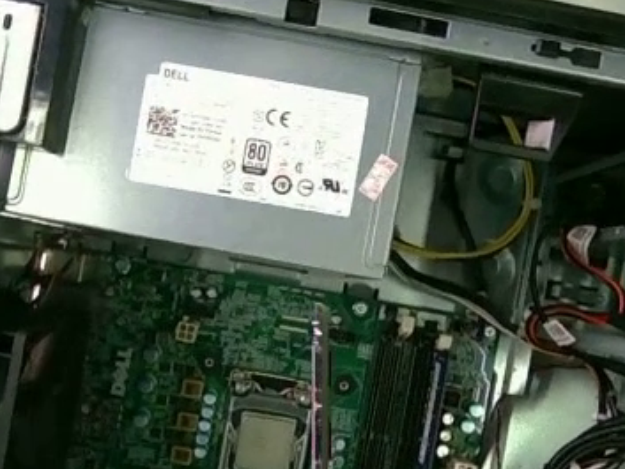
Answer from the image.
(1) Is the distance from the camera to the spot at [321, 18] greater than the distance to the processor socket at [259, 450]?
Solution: No
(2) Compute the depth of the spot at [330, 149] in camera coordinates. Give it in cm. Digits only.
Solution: 24.5
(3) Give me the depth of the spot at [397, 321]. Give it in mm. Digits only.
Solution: 380
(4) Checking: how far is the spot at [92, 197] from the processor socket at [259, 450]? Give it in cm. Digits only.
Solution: 19.0
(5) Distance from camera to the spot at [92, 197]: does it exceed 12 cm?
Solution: Yes
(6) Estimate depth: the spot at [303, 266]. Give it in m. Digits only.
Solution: 0.245
